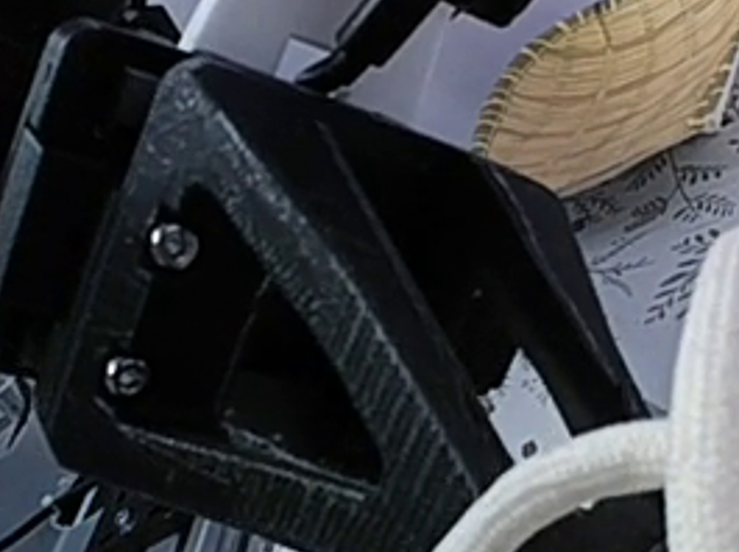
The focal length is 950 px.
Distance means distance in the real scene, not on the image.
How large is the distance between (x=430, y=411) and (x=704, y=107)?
291 mm

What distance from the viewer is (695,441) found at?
2.85 inches

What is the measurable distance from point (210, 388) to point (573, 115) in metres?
0.380

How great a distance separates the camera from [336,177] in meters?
0.127

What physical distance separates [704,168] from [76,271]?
0.298m

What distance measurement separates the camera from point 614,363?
13.5 cm

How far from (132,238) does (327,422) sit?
4.1 cm

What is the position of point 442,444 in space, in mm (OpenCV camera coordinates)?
(8, 18, 99)

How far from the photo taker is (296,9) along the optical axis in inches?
6.50

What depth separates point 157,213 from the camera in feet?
0.429

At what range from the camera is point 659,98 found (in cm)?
42.9

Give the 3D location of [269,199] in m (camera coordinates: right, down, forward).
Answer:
(-0.013, -0.010, 0.119)

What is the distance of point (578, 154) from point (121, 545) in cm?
27.9

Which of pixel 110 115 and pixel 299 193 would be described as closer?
pixel 299 193

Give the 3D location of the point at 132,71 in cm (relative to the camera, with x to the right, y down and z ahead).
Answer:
(-3.8, -3.3, 14.8)

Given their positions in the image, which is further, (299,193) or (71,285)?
(71,285)

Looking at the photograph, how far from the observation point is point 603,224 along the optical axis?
1.306 ft

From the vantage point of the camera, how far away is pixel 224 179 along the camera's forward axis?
0.123 meters

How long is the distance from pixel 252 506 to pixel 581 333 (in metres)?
0.055

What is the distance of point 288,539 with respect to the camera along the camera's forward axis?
0.114m
